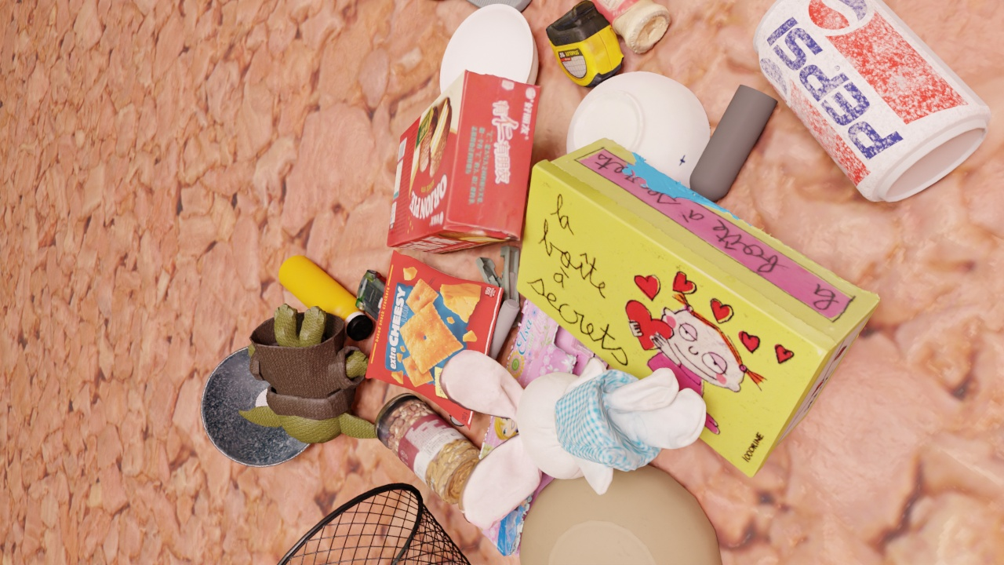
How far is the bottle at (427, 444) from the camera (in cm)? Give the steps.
Opposite edges: (383, 406), (467, 481)
Actual size ~ 10.6 cm
Size in pixels = sqrt((467 - 383)**2 + (481 - 406)**2) = 113 px
Focal length ~ 720 px
Distance = focal length * actual size / size in pixels = 720 * 10.6 / 113 = 67.5 cm
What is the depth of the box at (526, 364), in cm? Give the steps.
Opposite edges: (560, 326), (492, 543)
Actual size ~ 19.1 cm
Size in pixels = sqrt((560 - 492)**2 + (543 - 326)**2) = 227 px
Distance = focal length * actual size / size in pixels = 720 * 19.1 / 227 = 60.6 cm
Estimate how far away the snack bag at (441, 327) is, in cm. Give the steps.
Opposite edges: (492, 285), (457, 425)
Actual size ~ 13.4 cm
Size in pixels = sqrt((492 - 457)**2 + (425 - 285)**2) = 144 px
Distance = focal length * actual size / size in pixels = 720 * 13.4 / 144 = 67.0 cm
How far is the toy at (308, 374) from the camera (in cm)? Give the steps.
Opposite edges: (310, 308), (310, 444)
Actual size ~ 14.2 cm
Size in pixels = 444 - 308 = 136 px
Distance = focal length * actual size / size in pixels = 720 * 14.2 / 136 = 75.2 cm
